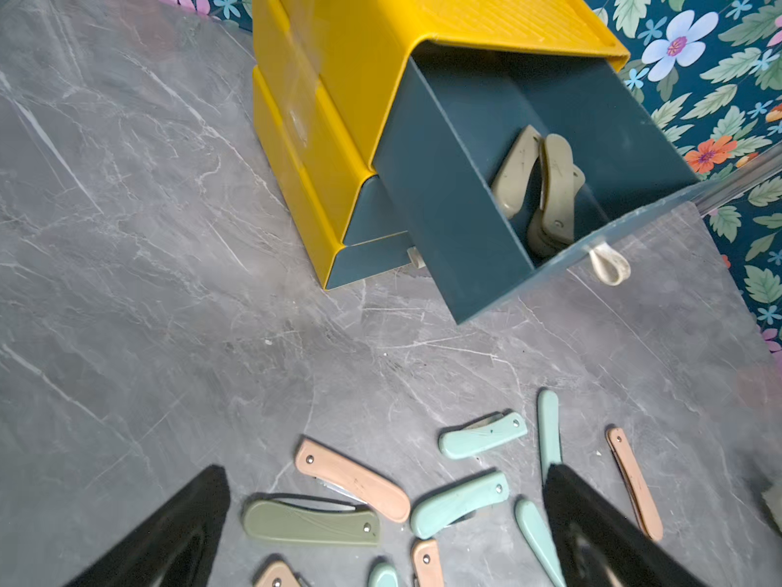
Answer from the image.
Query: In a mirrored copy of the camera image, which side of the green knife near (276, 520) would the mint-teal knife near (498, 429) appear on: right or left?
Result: Left.
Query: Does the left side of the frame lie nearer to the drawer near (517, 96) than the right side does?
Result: No.
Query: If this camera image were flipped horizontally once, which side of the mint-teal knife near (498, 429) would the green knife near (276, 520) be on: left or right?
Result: Right.
